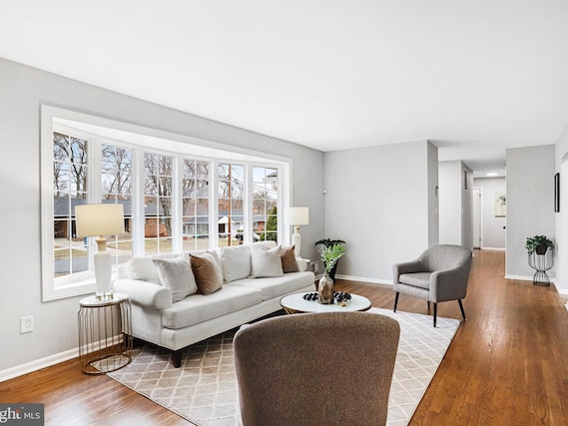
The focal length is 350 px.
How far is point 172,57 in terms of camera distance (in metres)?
2.72

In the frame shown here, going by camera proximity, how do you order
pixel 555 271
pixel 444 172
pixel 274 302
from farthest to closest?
1. pixel 444 172
2. pixel 555 271
3. pixel 274 302

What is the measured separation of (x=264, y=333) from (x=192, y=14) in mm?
1887

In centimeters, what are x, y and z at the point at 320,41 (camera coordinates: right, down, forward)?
(26, -119, 244)

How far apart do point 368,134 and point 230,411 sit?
4.24 m

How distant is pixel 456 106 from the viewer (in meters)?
3.89

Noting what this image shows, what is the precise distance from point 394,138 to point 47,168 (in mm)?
4625

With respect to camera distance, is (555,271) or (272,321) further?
(555,271)

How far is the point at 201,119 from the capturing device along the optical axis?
436 centimetres

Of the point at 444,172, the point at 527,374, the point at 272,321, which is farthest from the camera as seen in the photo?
the point at 444,172

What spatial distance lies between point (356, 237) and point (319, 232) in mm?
707

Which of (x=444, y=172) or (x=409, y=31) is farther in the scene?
(x=444, y=172)

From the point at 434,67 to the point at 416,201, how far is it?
10.7 ft

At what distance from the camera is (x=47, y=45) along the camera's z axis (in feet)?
8.35

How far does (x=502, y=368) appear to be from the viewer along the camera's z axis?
9.25 feet

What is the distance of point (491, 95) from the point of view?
3.52 m

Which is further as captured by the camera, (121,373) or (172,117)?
(172,117)

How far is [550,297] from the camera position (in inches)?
197

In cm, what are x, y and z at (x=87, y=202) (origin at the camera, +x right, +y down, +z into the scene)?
(-192, -11, 353)

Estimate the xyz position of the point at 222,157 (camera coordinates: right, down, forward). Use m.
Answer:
(-0.88, -0.79, 5.07)

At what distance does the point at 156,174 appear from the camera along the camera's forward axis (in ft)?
14.2

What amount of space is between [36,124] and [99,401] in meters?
2.20

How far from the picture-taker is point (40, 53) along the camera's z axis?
2.67 meters
